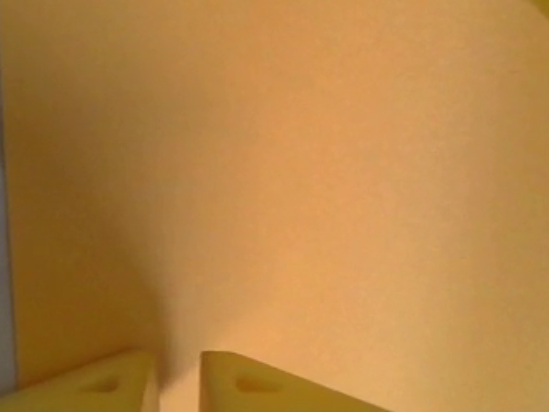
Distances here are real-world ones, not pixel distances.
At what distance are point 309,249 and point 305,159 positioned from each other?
0.02 m

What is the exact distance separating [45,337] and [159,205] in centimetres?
2.2

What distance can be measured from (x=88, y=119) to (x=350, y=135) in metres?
0.05

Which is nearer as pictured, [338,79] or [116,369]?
[116,369]

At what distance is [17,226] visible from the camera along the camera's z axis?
2.76 inches

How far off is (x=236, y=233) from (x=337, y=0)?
0.04 m

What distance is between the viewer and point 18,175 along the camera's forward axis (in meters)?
0.07

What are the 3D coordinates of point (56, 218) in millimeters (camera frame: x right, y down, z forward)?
(-25, 2, 74)

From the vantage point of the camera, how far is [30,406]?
0.07 metres

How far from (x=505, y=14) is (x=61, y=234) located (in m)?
0.09

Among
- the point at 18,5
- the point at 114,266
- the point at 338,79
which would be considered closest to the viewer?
the point at 18,5

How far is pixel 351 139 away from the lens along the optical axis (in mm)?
110

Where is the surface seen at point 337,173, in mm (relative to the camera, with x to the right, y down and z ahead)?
(10, -5, 111)

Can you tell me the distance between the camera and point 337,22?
0.325ft

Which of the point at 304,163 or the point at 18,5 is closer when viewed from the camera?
the point at 18,5

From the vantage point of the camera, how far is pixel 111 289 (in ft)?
0.28

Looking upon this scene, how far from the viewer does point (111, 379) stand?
8.1cm

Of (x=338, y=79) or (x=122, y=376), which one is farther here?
(x=338, y=79)

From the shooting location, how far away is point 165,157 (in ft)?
0.28

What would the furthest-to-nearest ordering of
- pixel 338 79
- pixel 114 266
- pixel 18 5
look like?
pixel 338 79 → pixel 114 266 → pixel 18 5

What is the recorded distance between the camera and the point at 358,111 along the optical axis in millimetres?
109

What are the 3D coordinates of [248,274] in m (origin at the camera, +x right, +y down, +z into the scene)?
(-0.004, 0.011, 0.104)
